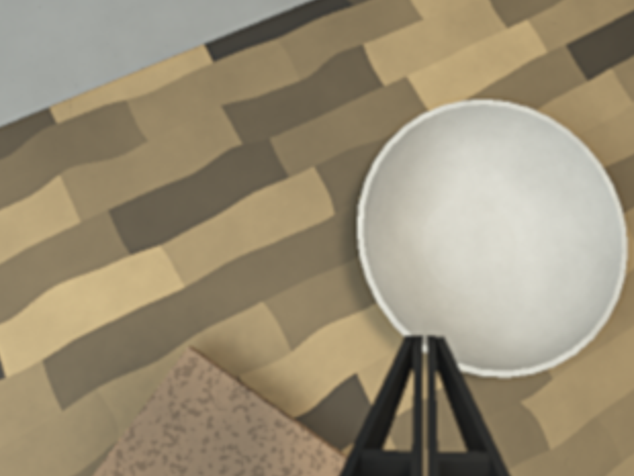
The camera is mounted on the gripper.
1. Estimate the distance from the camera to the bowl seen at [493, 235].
0.437 m
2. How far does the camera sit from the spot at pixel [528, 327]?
0.410 m
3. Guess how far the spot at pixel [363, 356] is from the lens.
0.425 m
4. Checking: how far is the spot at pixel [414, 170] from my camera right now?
0.425 m
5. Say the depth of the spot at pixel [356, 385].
0.422 m
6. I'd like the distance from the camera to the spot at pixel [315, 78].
0.453 m
